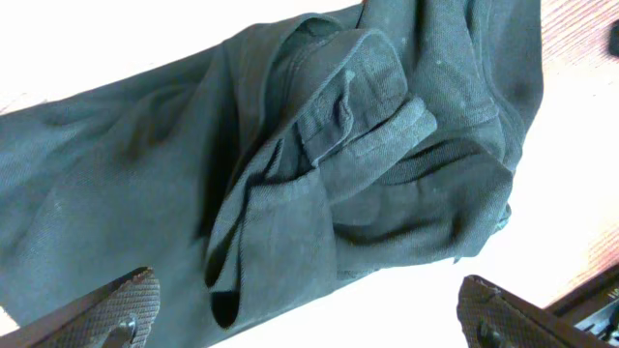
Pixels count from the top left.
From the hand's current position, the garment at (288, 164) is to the left.
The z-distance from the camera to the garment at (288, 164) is 177 millimeters.
